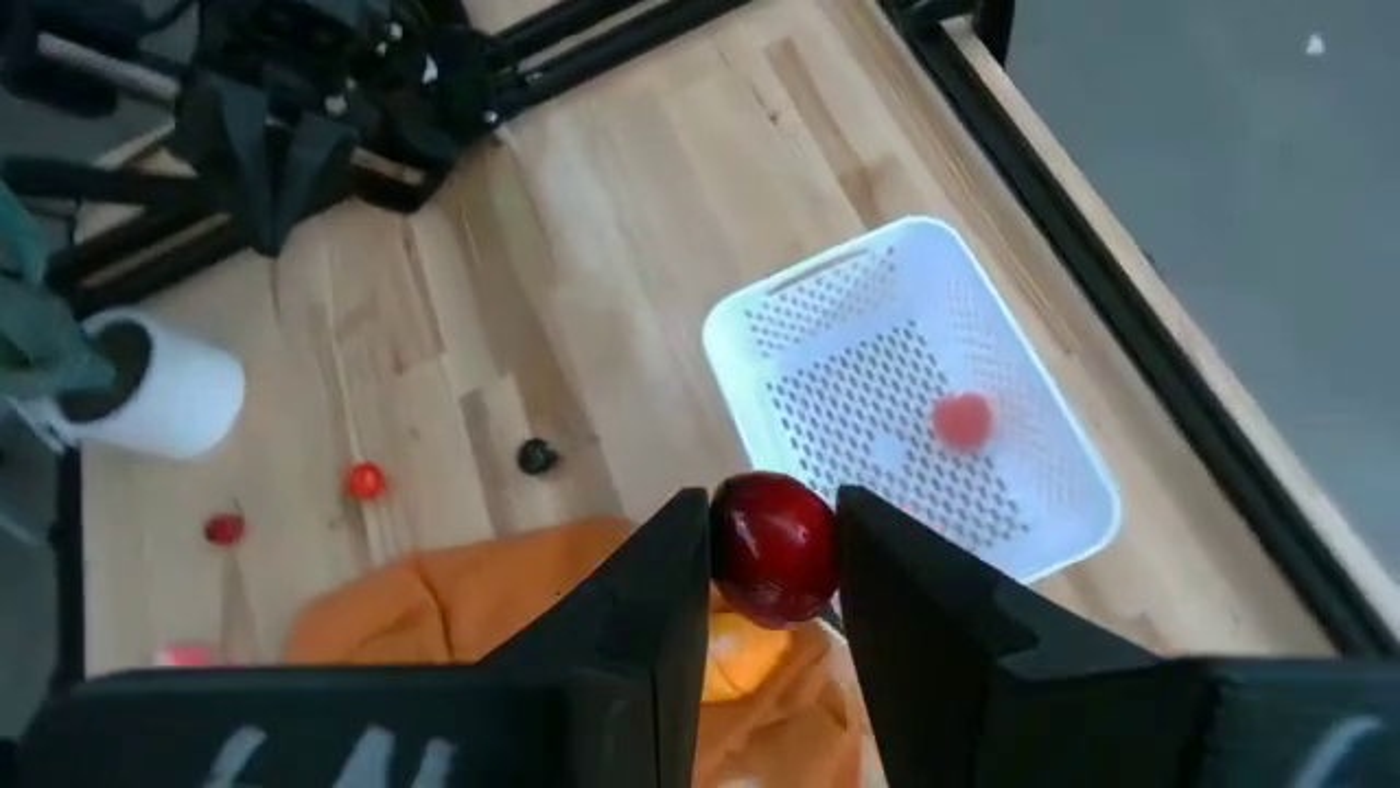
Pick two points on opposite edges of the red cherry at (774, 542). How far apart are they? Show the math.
Actual size ≈ 2.2 cm
Edges: (774, 473), (774, 627)
Apparent size = 627 − 473 = 154 px
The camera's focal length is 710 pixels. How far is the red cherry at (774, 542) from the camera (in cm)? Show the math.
Depth = focal length × actual size / apparent size = 710 × 2.2 / 154 = 10.1 cm
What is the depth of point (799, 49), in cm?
54.7
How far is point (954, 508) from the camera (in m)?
0.41
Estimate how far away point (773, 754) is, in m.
0.38
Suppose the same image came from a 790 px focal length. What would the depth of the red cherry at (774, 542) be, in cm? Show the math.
Depth = focal length × actual size / apparent size = 790 × 2.2 / 154 = 11.3 cm
